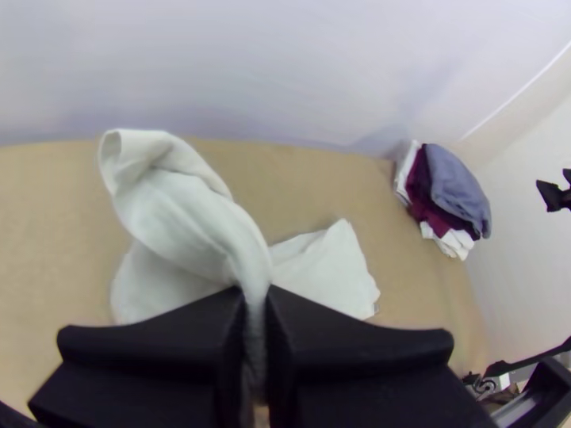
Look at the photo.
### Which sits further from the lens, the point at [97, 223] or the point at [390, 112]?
the point at [390, 112]

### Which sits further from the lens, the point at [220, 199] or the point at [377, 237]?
the point at [377, 237]

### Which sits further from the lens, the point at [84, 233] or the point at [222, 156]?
the point at [222, 156]

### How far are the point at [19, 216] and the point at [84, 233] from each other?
roughly 10.2 cm

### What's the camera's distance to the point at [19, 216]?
roughly 22.3 cm

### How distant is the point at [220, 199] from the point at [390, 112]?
roughly 65.7 cm

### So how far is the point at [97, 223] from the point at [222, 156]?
roughly 22.7 cm

